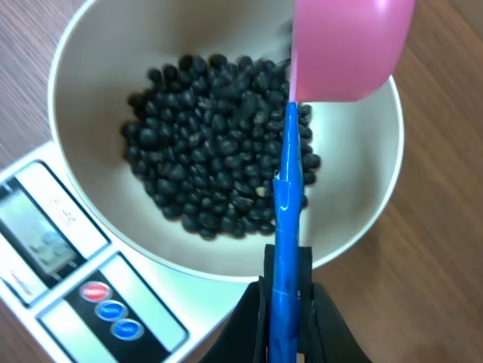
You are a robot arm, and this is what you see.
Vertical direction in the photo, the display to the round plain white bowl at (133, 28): up.
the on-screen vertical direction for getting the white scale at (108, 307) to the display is up
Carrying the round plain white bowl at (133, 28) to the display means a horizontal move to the left in the frame.
